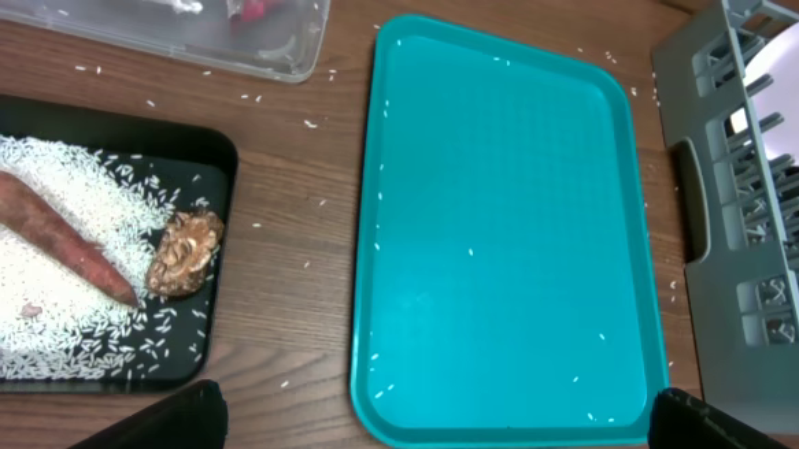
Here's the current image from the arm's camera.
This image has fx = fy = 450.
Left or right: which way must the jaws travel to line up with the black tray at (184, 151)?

Hmm, left.

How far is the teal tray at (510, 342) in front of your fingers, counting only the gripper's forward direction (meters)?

About 0.249 meters, forward only.

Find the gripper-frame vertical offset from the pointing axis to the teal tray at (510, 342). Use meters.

The gripper should go 0.179 meters down.

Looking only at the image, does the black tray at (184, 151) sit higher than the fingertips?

Yes.

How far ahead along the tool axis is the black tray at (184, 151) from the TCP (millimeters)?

The black tray at (184, 151): 263 millimeters.

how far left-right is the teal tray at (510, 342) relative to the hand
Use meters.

Estimate: 0.063 meters right.

